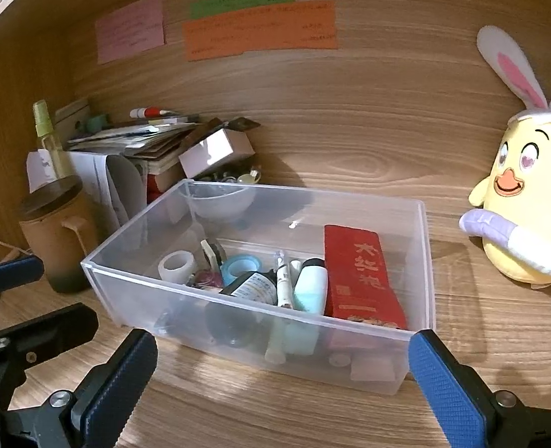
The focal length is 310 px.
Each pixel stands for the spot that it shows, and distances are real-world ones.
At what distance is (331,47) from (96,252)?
0.331 metres

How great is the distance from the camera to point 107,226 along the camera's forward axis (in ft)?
1.124

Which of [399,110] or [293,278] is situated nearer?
[293,278]

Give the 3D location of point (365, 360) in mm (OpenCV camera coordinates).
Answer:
(53, 80, 164)

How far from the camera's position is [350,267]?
247 millimetres

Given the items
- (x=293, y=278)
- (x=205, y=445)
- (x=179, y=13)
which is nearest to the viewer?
(x=205, y=445)

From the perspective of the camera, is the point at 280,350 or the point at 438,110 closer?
the point at 280,350

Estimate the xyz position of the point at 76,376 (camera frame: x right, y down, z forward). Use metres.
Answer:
(-0.175, 0.129, 0.205)

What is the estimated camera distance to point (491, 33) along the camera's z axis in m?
0.229

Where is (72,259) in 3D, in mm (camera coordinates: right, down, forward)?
(-221, 34, 283)

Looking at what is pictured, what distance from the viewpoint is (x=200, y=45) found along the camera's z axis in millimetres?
366

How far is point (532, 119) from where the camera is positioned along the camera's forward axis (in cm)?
20.8

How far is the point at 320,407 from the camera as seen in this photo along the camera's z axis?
181mm

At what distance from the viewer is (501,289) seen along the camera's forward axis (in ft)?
0.815

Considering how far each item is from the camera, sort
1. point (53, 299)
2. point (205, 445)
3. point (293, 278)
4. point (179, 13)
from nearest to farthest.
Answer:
1. point (205, 445)
2. point (293, 278)
3. point (53, 299)
4. point (179, 13)

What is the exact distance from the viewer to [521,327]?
204 mm

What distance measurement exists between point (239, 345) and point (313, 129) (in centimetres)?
28.3

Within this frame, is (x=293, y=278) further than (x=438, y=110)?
No

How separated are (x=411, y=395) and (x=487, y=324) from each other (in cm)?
10.7

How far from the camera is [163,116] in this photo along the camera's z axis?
1.344 ft

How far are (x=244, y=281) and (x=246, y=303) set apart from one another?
0.061 meters

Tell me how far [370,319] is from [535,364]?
163 millimetres

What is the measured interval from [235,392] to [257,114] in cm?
33.1
